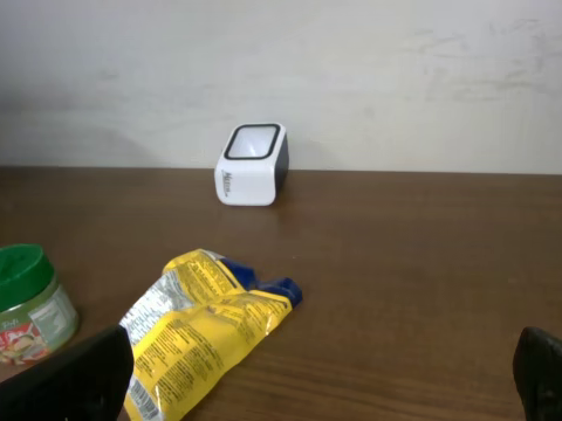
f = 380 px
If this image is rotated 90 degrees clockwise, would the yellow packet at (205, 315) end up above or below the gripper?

above

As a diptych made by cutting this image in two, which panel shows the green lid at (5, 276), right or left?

left

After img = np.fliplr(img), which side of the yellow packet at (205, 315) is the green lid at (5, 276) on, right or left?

right

